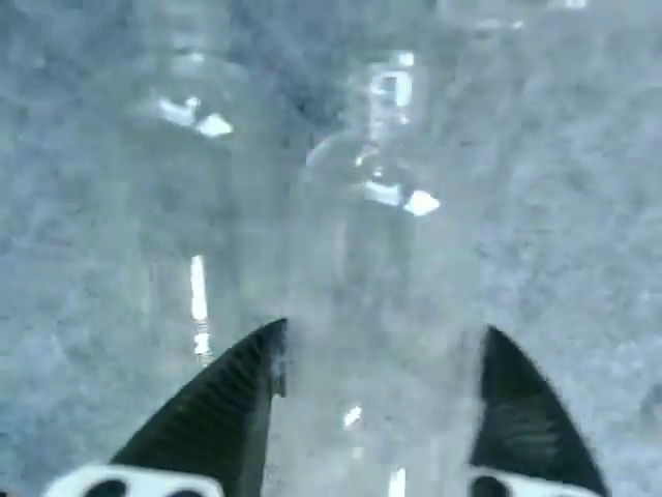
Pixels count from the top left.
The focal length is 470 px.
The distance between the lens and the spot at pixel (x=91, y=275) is 15.0 cm.
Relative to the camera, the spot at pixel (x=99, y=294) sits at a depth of 15.2 cm.
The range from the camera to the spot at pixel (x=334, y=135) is 13.6 cm.
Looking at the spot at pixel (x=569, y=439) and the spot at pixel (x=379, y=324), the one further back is the spot at pixel (x=379, y=324).
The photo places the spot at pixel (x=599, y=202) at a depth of 14.6 cm.
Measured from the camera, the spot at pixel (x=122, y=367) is 16.2 cm away.
